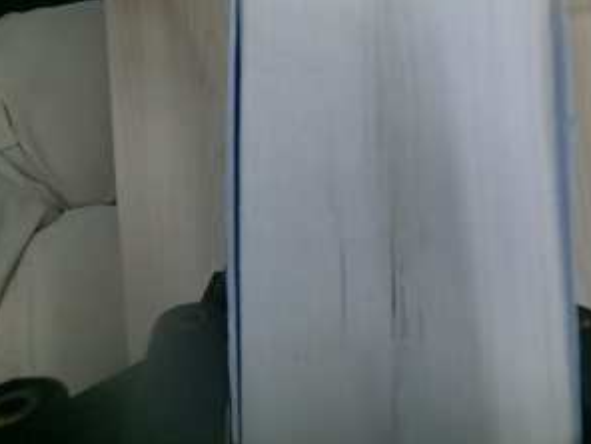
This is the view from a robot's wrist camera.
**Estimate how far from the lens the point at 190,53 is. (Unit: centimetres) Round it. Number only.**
30

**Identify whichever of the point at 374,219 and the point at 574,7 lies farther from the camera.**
point at 574,7

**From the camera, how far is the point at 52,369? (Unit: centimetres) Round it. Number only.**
35

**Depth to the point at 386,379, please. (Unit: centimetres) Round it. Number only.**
6

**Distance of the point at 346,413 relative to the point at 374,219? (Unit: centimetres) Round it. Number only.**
3

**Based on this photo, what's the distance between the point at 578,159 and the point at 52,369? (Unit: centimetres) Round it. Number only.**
41

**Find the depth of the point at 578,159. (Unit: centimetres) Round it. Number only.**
28

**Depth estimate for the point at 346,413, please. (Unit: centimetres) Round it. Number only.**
6

